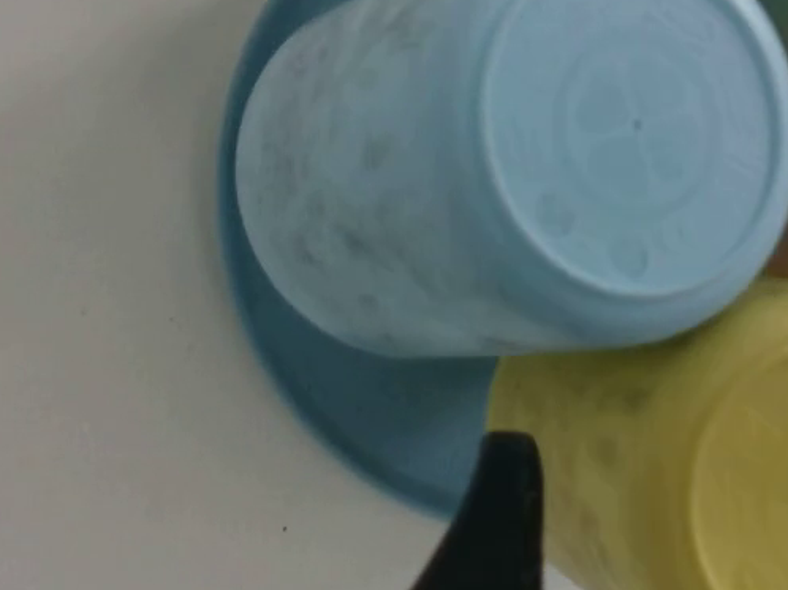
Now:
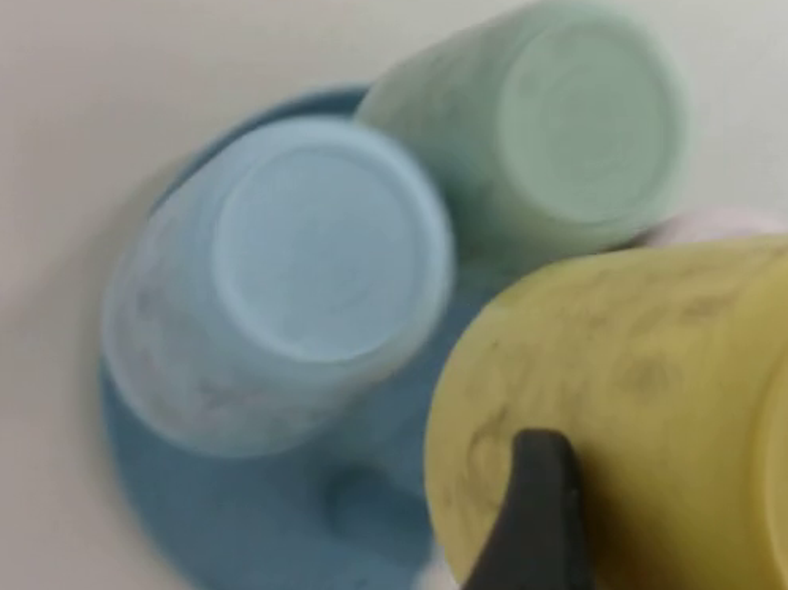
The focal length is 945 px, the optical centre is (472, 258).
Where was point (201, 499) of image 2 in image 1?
[276, 337]
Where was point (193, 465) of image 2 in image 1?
[268, 297]
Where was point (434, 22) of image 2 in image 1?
out of view
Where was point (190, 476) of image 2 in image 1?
[264, 310]
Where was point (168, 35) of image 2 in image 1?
out of view
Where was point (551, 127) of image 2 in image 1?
out of view
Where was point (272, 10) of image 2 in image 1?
out of view
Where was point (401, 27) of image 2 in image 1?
out of view
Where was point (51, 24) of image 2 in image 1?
out of view
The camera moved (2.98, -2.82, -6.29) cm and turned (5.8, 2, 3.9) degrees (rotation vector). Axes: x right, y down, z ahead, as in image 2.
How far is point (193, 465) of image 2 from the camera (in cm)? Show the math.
In image 1: (268, 297)
Lens distortion: small
Corrected for the turn = (268, 297) rotated by (-5.8, -2, -3.9) degrees = (237, 409)
Parallax in y = 409 − 465 = -56 px
Pixels from centre = 409 − 258 = 151 px
Depth = (focal length × move down − pixels from centre × move ahead) / parallax = (945 × (-2.82) − 151 × (-6.29)) / (-56) = (-2664.9 − (-949.79)) / (-56) = -1715.11 / (-56) = 30.6 cm
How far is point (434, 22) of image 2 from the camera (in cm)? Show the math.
In image 1: out of view, so can't triangulate
Depth ≈ 36.1 cm
